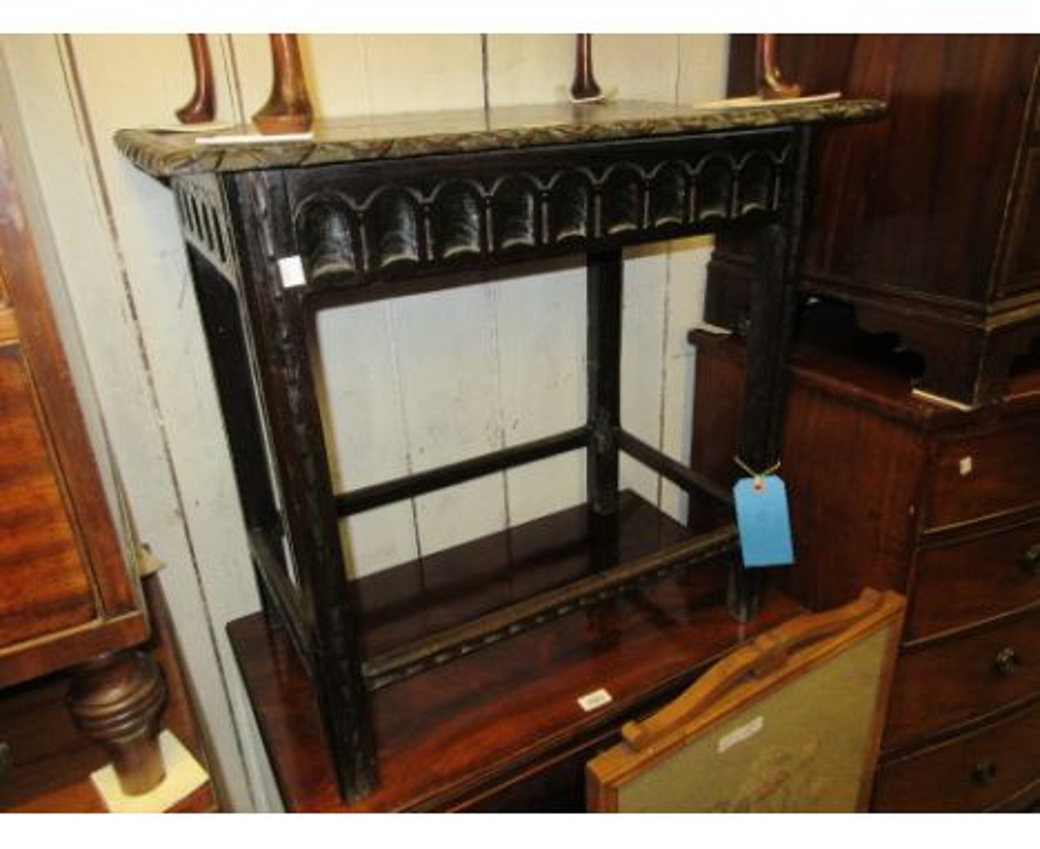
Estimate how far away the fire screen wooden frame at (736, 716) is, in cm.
93.2
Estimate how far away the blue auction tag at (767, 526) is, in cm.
106.2
